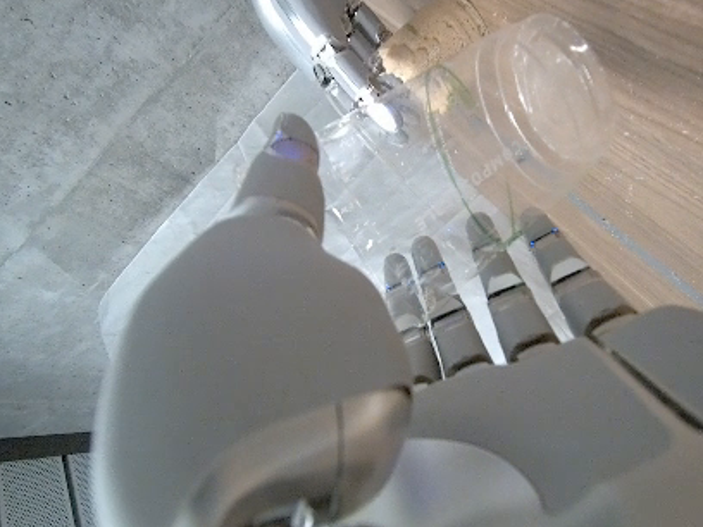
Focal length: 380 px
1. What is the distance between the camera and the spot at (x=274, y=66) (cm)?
about 106.7 cm
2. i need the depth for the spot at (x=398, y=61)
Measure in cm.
about 29.0 cm
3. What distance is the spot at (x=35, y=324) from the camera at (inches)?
about 48.0 in
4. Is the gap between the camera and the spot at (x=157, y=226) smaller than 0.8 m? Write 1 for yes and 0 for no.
0
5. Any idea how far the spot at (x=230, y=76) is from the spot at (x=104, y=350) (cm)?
about 94.6 cm
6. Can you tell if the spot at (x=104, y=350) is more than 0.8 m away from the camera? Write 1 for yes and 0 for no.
1
